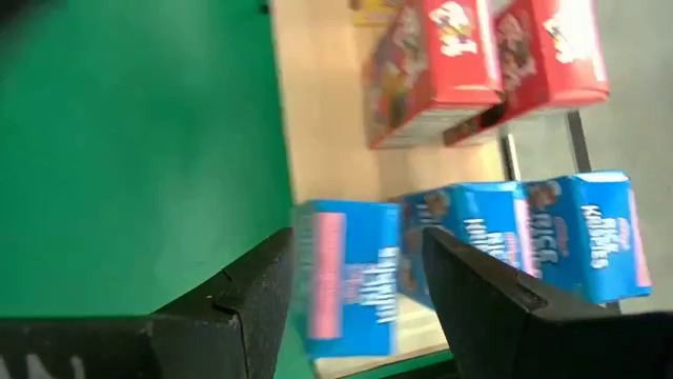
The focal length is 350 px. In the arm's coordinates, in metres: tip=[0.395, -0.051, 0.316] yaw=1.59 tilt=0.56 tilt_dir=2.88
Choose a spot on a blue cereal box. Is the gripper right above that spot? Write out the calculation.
Blue cereal box: at (347, 231)
Where the gripper would land: (338, 246)
Offset right in the picture ~ 0.004 m
Offset up in the picture ~ 0.008 m
Picture right, in the arm's axes = (cos(yaw), sin(yaw)) = (cos(1.59), sin(1.59)) = (-0.019, 1.000)
Picture up, in the arm's axes = (-sin(yaw), cos(yaw)) = (-1.000, -0.019)
Move = offset right * picture right + offset up * picture up = 0.004 * (-0.019, 1.000) + 0.008 * (-1.000, -0.019) = (-0.008, 0.004) m
Goal = tip + move = (0.395, -0.051) + (-0.008, 0.004) = (0.387, -0.047) m
Distance to move = sqrt((-0.008)**2 + 0.004**2) = 0.009 m
Lined up (within 0.02 m)? 0.009 < 0.02, so yes
